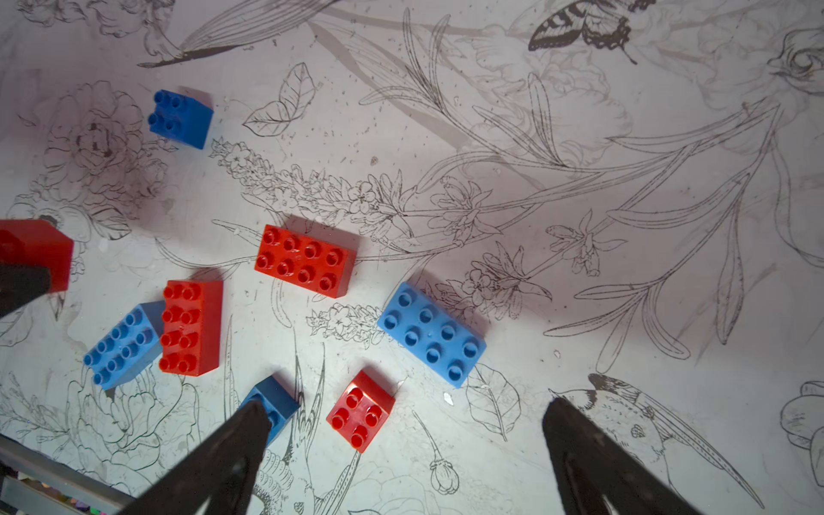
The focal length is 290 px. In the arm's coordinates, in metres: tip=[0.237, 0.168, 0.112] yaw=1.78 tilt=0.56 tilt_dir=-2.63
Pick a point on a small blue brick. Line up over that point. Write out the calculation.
Small blue brick: pixel (416, 322)
Where the gripper would land: (432, 350)
Error right in the image ≈ -0.011 m
Error up in the image ≈ 0.015 m
Image right, in the arm's axes = (cos(yaw), sin(yaw)) = (cos(1.78), sin(1.78)) = (-0.208, 0.978)
Image up, in the arm's axes = (-sin(yaw), cos(yaw)) = (-0.978, -0.208)
Move = error right * image right + error up * image up = -0.011 * (-0.208, 0.978) + 0.015 * (-0.978, -0.208) = (-0.012, -0.014) m
New position = tip + move = (0.237, 0.168) + (-0.012, -0.014) = (0.225, 0.154) m
Length of the move = sqrt((-0.012)^2 + (-0.014)^2) = 0.018 m
Already lined up (within 0.02 m)? 0.018 < 0.02, so yes
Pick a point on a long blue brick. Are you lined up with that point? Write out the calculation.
Long blue brick: pixel (127, 349)
Where the gripper would land: (432, 350)
Error right in the image ≈ -0.231 m
Error up in the image ≈ -0.011 m
Image right, in the arm's axes = (cos(yaw), sin(yaw)) = (cos(1.78), sin(1.78)) = (-0.208, 0.978)
Image up, in the arm's axes = (-sin(yaw), cos(yaw)) = (-0.978, -0.208)
Move = error right * image right + error up * image up = -0.231 * (-0.208, 0.978) + (-0.011) * (-0.978, -0.208) = (0.059, -0.224) m
New position = tip + move = (0.237, 0.168) + (0.059, -0.224) = (0.296, -0.056) m
Length of the move = sqrt(0.059^2 + (-0.224)^2) = 0.232 m
Lined up (within 0.02 m)? 0.232 >= 0.02, so no
